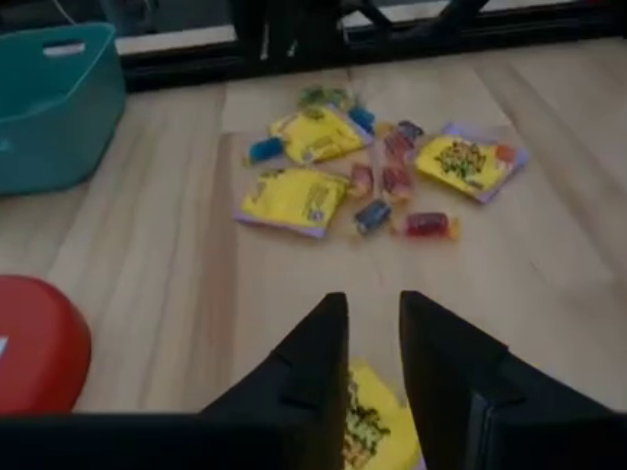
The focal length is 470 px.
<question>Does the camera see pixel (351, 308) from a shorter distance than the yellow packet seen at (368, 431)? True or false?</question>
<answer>False.</answer>
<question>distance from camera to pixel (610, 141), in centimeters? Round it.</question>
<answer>About 40 centimeters.</answer>
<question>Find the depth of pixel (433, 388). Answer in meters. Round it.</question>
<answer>Depth: 0.08 meters.</answer>
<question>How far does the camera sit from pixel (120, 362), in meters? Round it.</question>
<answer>Its depth is about 0.29 meters.</answer>
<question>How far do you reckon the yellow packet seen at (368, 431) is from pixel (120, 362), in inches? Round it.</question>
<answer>~6 inches</answer>
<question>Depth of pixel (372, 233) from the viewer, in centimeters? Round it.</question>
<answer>35 centimeters, roughly.</answer>
